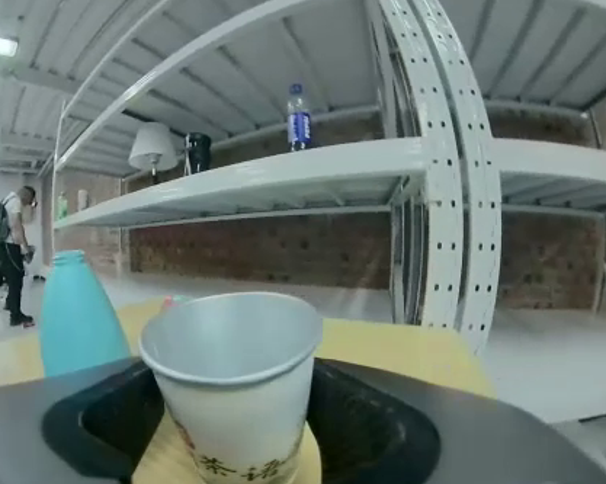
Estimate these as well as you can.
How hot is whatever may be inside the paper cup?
I can't tell the temperature of the cup's contents from a photo.
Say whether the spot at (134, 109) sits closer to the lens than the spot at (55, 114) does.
Yes.
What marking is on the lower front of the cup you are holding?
Dark Chinese characters
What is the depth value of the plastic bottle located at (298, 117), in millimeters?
Approximately 487 mm.
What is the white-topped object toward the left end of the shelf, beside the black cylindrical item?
It looks like a small table lamp with a white shade.
